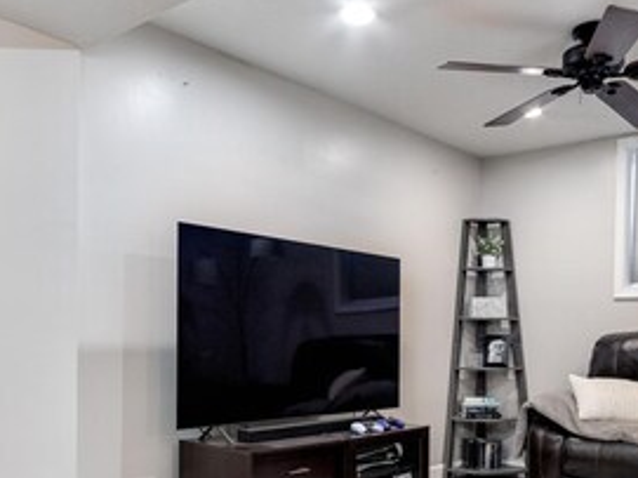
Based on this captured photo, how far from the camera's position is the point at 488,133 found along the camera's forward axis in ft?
16.7

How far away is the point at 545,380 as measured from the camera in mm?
5169

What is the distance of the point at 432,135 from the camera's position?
5213mm

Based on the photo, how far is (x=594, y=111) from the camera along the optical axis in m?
4.50

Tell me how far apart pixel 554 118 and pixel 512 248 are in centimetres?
117

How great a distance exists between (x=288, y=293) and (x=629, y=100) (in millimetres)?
1853

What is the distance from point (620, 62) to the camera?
3.06m

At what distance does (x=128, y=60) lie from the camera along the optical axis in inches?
138

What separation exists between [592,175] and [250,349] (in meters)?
3.12

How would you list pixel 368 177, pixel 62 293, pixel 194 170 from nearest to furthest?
pixel 62 293 < pixel 194 170 < pixel 368 177

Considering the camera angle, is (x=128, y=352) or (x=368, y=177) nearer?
(x=128, y=352)

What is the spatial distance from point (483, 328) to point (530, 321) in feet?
1.22

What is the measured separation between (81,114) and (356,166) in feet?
6.11

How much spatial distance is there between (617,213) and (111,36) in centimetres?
355

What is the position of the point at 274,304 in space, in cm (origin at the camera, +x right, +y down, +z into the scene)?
(-21, 34, 346)

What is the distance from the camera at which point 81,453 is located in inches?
122

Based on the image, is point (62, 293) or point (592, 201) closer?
point (62, 293)

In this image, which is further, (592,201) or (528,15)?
(592,201)

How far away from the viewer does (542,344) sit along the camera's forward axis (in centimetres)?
523

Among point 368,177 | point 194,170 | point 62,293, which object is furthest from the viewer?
point 368,177

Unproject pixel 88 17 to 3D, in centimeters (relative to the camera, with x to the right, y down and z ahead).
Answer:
(-89, -84, 300)

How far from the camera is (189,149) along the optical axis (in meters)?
3.70

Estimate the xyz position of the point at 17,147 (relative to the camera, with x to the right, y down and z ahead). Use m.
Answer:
(-1.20, -0.35, 3.02)
